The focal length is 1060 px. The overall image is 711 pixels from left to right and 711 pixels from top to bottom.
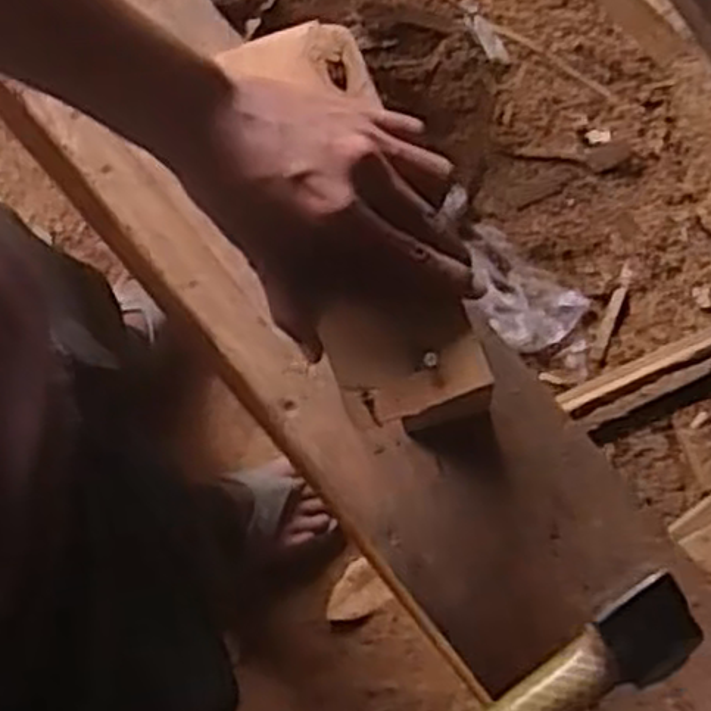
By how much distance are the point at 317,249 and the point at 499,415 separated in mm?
184

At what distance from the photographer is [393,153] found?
52.4 cm

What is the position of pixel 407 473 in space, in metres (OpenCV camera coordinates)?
(0.031, 0.068, 0.638)

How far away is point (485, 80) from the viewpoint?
1402 millimetres

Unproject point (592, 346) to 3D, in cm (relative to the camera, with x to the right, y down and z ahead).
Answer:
(30.1, -1.3, 135.0)

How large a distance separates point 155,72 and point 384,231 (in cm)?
13.0

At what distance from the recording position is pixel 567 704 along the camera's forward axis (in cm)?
50.9

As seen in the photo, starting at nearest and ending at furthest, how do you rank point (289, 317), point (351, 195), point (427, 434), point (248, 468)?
point (351, 195)
point (289, 317)
point (427, 434)
point (248, 468)

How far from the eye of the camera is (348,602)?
1.32 m

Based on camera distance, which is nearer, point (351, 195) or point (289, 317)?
point (351, 195)

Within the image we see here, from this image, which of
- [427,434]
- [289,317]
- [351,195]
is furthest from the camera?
[427,434]

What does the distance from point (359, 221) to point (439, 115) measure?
0.95 meters

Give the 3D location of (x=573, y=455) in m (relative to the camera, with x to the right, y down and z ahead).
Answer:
(0.132, 0.059, 0.648)

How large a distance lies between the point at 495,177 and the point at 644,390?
0.59m

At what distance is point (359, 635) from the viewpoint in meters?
1.31

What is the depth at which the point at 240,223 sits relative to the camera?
1.725ft

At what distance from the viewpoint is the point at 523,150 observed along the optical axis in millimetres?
1379

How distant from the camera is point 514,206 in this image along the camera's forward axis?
1.40m

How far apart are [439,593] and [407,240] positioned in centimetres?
21.6

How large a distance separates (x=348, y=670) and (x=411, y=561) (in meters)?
0.72

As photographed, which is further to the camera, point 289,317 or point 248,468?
point 248,468

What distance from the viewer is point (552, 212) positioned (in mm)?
1380
